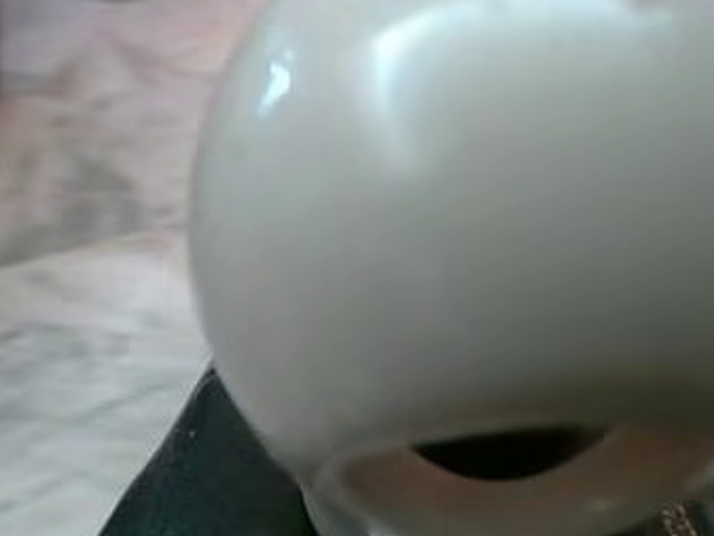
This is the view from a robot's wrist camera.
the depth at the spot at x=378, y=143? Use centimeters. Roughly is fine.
Close to 6 centimeters.
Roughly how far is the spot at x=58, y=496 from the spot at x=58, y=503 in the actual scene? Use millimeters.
Somewhere around 7 millimeters.
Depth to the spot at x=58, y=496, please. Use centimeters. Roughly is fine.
Estimated at 85 centimeters.
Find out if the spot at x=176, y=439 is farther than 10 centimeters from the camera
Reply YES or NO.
NO
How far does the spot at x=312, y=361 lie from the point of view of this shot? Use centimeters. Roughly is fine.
Roughly 6 centimeters.
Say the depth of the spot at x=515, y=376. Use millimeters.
Maybe 61 millimeters.
